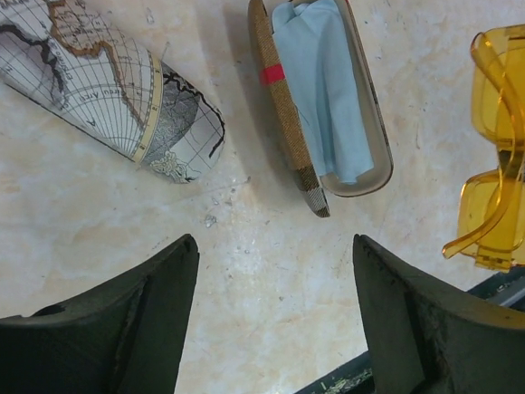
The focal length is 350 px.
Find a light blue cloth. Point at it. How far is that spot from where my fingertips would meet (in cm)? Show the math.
Where the fingertips would meet: at (275, 244), depth ≈ 14.9 cm
Light blue cloth: at (310, 39), depth ≈ 27.0 cm
Ahead = object depth − fingertip depth = 27.0 − 14.9 = 12.1 cm
Right of the fingertips ≈ 2.7 cm
Down from the fingertips ≈ -14.1 cm
Distance = √(ahead² + right² + down²) = √(12.1² + 2.7² + (-14.1)²) = 18.8 cm
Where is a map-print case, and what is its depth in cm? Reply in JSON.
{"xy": [52, 48], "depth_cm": 17.8}
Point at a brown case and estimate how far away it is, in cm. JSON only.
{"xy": [376, 177], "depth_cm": 28.3}
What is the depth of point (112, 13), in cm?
22.5
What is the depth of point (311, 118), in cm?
28.0
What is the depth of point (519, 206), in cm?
20.3
